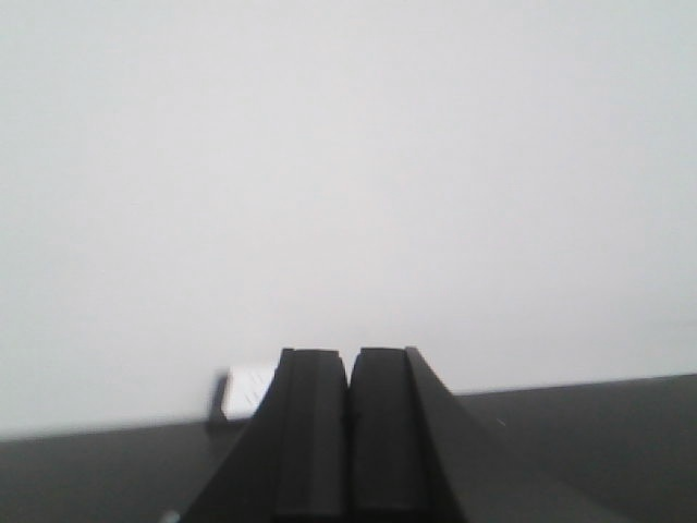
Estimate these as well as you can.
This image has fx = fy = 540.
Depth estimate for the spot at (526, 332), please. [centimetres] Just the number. 86.8
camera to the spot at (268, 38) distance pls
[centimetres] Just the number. 86.4
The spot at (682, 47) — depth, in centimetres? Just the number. 82.7
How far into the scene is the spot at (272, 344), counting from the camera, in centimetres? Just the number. 89.7
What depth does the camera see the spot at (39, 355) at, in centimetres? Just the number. 92.7
